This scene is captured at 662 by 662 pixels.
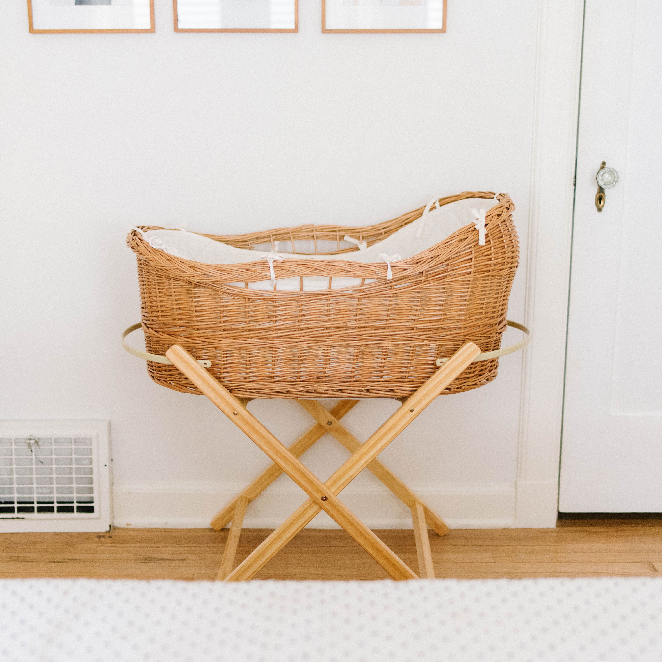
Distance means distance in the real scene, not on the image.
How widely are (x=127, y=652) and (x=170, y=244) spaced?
105 cm

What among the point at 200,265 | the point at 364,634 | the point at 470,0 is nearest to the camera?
the point at 364,634

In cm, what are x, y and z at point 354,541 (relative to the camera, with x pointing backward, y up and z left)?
(-164, -59, -6)

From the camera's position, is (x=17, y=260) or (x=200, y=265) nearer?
(x=200, y=265)

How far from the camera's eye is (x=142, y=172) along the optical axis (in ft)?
5.10

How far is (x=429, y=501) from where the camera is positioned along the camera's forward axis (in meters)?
1.68

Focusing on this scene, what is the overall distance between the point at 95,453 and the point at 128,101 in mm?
959

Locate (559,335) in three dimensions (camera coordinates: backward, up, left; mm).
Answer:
(-1607, -13, -626)

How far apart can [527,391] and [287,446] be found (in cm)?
69

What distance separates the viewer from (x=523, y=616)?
0.52 meters

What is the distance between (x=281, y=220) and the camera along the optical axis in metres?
1.57

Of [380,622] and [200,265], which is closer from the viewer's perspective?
[380,622]

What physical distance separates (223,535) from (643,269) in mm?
1365

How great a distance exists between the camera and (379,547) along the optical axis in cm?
124

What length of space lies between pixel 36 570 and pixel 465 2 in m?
1.80

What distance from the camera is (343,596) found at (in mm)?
544

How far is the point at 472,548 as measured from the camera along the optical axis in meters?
1.58

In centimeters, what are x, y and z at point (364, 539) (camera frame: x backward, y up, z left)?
(-124, -44, -7)

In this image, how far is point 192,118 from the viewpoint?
1.53 m

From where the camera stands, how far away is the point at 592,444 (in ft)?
5.49

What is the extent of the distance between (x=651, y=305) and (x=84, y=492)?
1680mm

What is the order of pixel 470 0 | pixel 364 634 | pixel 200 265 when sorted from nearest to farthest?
pixel 364 634 < pixel 200 265 < pixel 470 0

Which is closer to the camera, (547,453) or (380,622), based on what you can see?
(380,622)
